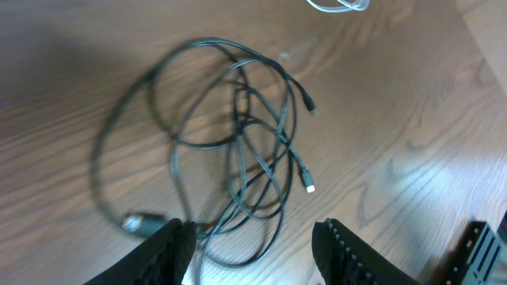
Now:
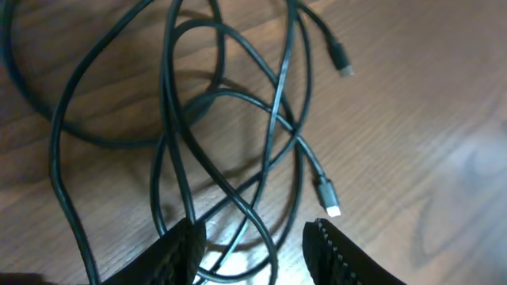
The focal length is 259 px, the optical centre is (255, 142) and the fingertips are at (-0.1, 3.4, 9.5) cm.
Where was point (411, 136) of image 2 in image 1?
[353, 149]
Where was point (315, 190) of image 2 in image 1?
[300, 177]
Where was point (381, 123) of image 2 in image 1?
[335, 141]
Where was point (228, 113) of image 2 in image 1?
[253, 133]
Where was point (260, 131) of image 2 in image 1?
[270, 143]
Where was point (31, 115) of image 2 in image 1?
[159, 133]
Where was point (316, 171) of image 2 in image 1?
[300, 166]
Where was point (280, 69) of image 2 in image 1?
[280, 111]
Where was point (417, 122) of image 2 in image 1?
[356, 141]
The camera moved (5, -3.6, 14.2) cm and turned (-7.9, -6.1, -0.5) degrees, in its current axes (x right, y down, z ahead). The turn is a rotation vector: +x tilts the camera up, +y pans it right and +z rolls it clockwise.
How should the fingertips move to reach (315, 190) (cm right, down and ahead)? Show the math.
Same point in image 1: (300, 177)
Lens distortion: small
With the camera's turn undone = (300, 177) rotated by (7.9, 6.1, 0.5) degrees = (328, 142)
Disparity in y = 142 − 190 = -48 px
Pixels from centre = 142 − 142 = 0 px
Depth = (focal length × move down − pixels from centre × move ahead) / disparity = (259 × (-3.6) − 0 × 14.2) / (-48) = (-932.4 − 0) / (-48) = -932.4 / (-48) = 19.4 cm
Right of the camera = (x − centre x) × depth / focal length = (315 − 255) × 19.4 / 259 = 4.5 cm
Down from the camera = (y − centre y) × depth / focal length = (190 − 142) × 19.4 / 259 = 3.6 cm
From the fingertips = (right, down, depth) − fingertips = (4.5, 3.6, 19.4) − (-0.1, 3.4, 9.5) = (4.6, 0.2, 9.9) cm
Between the fingers? no
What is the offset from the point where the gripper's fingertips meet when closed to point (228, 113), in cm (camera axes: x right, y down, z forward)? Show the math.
Same point in image 1: (253, 133)
Lens distortion: small
With the camera's turn undone = (253, 133) rotated by (7.9, 6.1, 0.5) degrees = (281, 97)
Disparity in x = 281 − 228 = 53 px
Pixels from centre = 281 − 255 = 26 px
Depth = (focal length × move right − pixels from centre × move ahead) / disparity = (259 × 5 − 26 × 14.2) / 53 = (1295 − 369.2) / 53 = 925.8 / 53 = 17.5 cm
Right of the camera = (x − centre x) × depth / focal length = (228 − 255) × 17.5 / 259 = -1.8 cm
Down from the camera = (y − centre y) × depth / focal length = (113 − 142) × 17.5 / 259 = -2.0 cm
From the fingertips = (right, down, depth) − fingertips = (-1.8, -2.0, 17.5) − (-0.1, 3.4, 9.5) = (-1.7, -5.4, 8.0) cm
Between the fingers? no
